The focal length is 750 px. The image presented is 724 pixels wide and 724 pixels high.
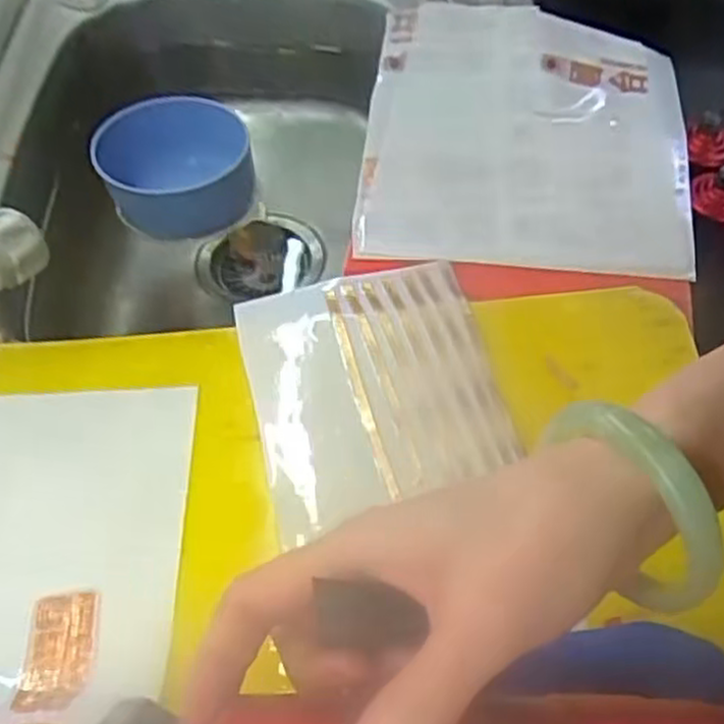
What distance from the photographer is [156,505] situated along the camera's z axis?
0.406 metres

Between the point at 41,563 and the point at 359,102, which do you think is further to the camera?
the point at 359,102

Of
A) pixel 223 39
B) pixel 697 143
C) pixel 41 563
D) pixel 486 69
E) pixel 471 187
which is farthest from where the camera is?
pixel 697 143

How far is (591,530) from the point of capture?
192 mm

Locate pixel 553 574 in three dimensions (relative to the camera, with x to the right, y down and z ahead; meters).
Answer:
(0.051, 0.056, 0.186)

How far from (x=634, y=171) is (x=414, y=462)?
286 mm

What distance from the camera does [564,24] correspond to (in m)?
0.675

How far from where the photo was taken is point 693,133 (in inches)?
37.15

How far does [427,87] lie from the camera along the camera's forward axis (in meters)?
0.626

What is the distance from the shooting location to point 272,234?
2.297ft

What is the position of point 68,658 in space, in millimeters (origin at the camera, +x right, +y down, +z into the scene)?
(-133, 139, 356)

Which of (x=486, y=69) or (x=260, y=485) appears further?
(x=486, y=69)

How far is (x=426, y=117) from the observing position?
599mm

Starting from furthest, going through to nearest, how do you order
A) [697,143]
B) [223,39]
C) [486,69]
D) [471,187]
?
[697,143], [223,39], [486,69], [471,187]

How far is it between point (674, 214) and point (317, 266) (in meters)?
0.299

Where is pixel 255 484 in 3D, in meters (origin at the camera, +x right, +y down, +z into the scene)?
(-0.053, 0.066, 0.402)

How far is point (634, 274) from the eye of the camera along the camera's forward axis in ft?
1.526

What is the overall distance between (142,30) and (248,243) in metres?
0.234

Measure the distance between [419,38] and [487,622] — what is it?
0.589m

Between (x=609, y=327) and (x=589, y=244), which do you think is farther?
(x=589, y=244)

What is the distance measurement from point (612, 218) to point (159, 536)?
1.136 ft

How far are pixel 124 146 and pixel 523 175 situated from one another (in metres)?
0.301

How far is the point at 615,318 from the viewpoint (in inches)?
17.25
